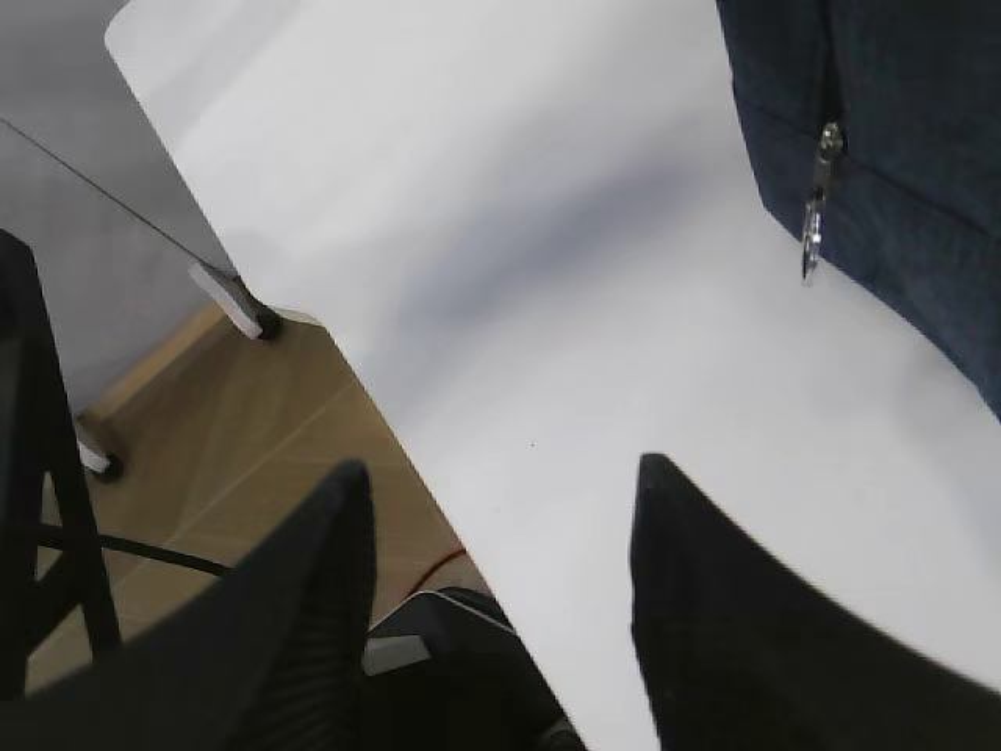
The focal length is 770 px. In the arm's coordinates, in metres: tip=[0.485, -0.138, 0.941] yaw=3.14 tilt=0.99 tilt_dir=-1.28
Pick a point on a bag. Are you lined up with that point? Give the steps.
Bag: pixel (898, 143)
Spot straight below the gripper: (698, 644)
Error right in the image ≈ 0.083 m
Error up in the image ≈ 0.098 m
Image right, in the arm's axes = (cos(yaw), sin(yaw)) = (cos(3.14), sin(3.14)) = (-1.000, 0.002)
Image up, in the arm's axes = (-sin(yaw), cos(yaw)) = (-0.002, -1.000)
Move = error right × image right + error up × image up = 0.083 × (-1.000, 0.002) + 0.098 × (-0.002, -1.000) = (-0.083, -0.098) m
Goal = tip + move = (0.485, -0.138) + (-0.083, -0.098) = (0.402, -0.236) m
Distance to move = √((-0.083)² + (-0.098)²) = 0.128 m
Lined up (within 0.02 m)? 0.128 ≥ 0.02, so no
